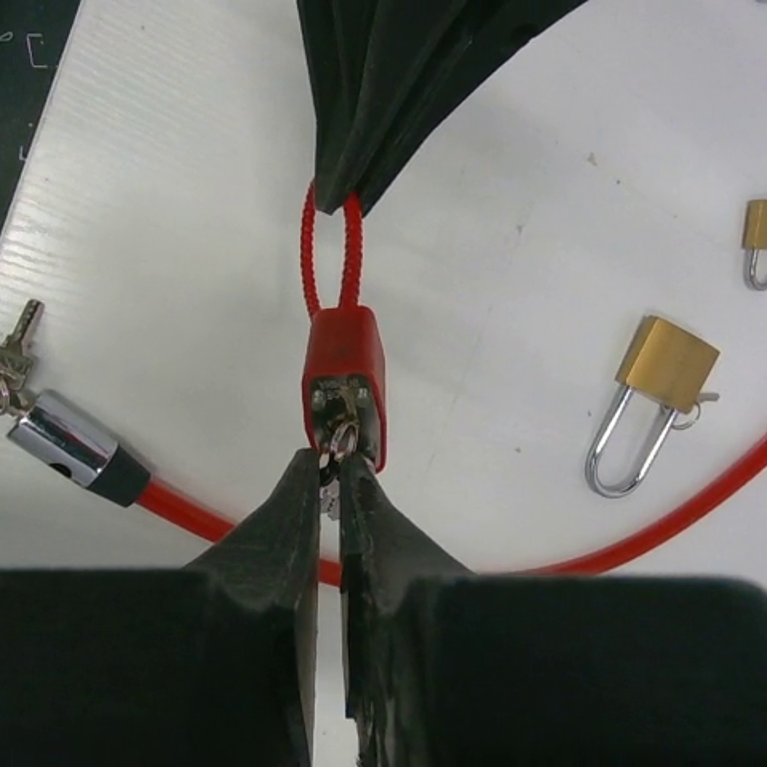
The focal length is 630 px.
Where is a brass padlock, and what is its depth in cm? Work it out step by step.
Position in the image: (667, 366)
Edges: (615, 498), (690, 334)
Size in pixels = sqrt((690 - 615)^2 + (498 - 334)^2) = 180 px
True size: about 11.3 cm
Distance from the camera = focal length * true size / size in pixels = 630 * 11.3 / 180 = 39.5 cm
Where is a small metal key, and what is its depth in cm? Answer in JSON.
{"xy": [5, 366], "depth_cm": 25.5}
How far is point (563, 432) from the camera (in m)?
0.39
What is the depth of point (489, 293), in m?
0.35
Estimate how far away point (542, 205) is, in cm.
34.8
